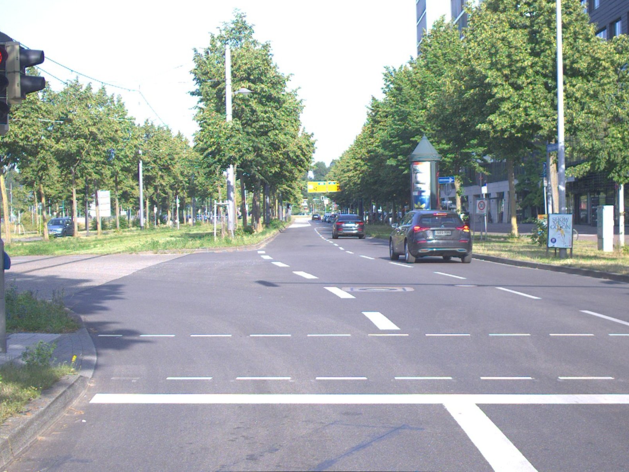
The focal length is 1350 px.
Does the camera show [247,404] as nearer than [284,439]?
No

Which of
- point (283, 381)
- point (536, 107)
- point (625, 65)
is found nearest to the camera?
point (283, 381)

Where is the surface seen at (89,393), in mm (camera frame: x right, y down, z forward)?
(-1776, 1235, 10664)

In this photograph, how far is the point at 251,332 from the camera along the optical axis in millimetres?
16497

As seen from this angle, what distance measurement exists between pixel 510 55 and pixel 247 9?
25175mm

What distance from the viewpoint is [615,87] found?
36.5m

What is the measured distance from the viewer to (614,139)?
37555 millimetres

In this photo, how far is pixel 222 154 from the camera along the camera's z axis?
185 ft

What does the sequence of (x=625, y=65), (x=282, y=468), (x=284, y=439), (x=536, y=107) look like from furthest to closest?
(x=536, y=107), (x=625, y=65), (x=284, y=439), (x=282, y=468)

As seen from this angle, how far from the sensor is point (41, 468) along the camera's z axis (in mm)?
7857

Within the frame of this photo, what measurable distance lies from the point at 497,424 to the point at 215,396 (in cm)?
261

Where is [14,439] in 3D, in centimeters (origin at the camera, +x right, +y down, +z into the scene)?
(-178, 120, 801)

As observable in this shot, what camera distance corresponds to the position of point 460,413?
32.7 ft

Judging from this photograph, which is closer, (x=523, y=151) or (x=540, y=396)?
(x=540, y=396)

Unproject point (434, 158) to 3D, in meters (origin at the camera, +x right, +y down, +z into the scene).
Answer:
(6.27, -4.02, 70.24)

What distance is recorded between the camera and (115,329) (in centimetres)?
1694

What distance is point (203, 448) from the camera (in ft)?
28.1

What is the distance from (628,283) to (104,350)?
14829 mm

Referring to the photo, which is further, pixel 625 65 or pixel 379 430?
pixel 625 65

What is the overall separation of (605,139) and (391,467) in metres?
30.1

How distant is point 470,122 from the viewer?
54572mm

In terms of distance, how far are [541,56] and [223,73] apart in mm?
23418

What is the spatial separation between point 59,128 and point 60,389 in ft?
223
